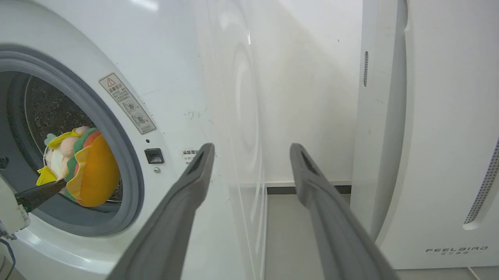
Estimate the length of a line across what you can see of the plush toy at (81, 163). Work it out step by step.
Real span ≈ 12.7 cm
Edge pixels: (73, 200), (89, 128)
Span in the image = √((89 − 73)² + (200 − 128)²) = 74 px
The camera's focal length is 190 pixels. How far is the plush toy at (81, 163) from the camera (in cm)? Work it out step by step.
Distance = focal length × real span ÷ span in the image = 190 × 12.7 ÷ 74 = 32.6 cm
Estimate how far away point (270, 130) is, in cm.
75.1
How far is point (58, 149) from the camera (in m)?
0.322
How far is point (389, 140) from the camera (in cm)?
39.5
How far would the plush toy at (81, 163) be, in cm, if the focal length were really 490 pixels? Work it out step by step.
Distance = focal length × real span ÷ span in the image = 490 × 12.7 ÷ 74 = 84.1 cm
